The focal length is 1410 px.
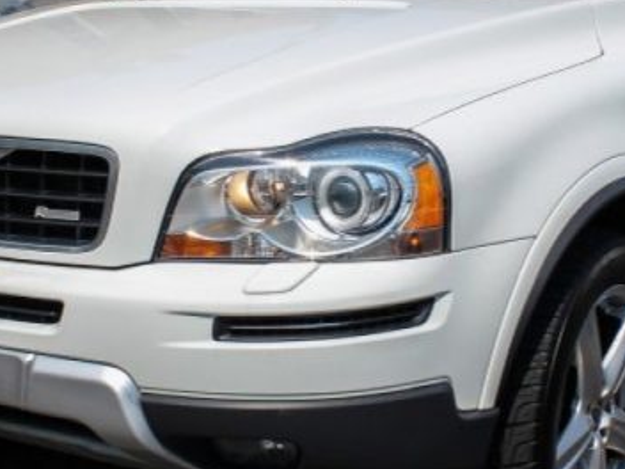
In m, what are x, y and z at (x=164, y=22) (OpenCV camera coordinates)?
(-0.37, -0.53, 3.48)

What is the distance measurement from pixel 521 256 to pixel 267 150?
1.79 ft

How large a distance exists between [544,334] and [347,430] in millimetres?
507

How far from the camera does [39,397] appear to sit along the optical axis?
2.70 meters

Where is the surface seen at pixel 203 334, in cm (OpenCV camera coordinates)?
(-20, 18, 257)

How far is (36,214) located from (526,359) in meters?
1.02

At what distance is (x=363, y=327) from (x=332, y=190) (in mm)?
258

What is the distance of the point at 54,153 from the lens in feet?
9.13

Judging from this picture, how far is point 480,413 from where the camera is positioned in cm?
269

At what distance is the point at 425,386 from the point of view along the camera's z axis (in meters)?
2.60

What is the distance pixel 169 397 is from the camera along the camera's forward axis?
102 inches

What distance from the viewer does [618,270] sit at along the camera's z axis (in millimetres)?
3064

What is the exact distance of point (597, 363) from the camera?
10.2 ft

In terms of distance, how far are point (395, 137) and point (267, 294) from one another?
0.38 m

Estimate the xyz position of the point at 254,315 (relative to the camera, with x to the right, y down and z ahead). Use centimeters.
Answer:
(-10, 15, 255)

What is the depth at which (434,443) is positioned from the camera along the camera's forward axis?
8.63 ft

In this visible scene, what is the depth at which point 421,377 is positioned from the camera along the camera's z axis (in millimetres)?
2600

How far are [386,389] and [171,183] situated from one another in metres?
0.55
